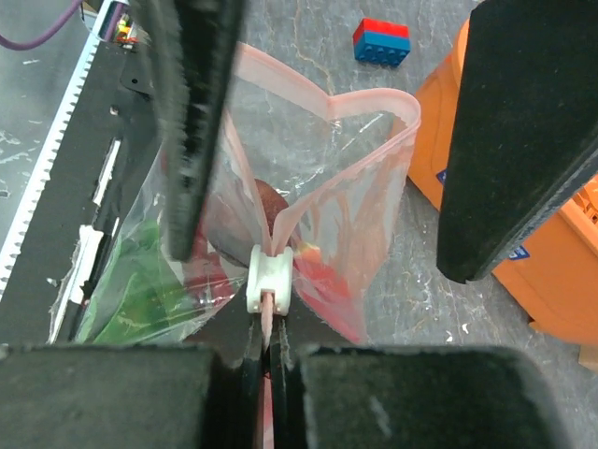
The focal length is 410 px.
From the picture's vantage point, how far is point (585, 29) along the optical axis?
0.084 meters

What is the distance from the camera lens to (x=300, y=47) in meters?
0.509

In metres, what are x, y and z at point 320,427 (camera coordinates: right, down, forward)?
(0.002, 0.015, 0.031)

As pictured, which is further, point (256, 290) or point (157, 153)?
point (157, 153)

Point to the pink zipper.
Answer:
(346,107)

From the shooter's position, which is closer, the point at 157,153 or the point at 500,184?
the point at 500,184

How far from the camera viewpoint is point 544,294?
431 mm

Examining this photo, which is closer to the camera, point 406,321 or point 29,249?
point 29,249

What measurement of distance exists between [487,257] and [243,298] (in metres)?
0.062

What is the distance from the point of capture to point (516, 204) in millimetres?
95

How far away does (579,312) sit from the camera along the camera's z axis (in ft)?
1.350

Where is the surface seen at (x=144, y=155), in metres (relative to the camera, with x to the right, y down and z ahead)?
(-0.160, -0.071, 0.407)

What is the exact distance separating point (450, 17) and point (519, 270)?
393 millimetres

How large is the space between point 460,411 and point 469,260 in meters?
0.082

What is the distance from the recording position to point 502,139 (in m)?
0.101

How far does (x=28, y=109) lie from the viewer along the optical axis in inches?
15.02

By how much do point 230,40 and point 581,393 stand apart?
0.603 m

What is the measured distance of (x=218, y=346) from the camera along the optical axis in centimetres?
7.6
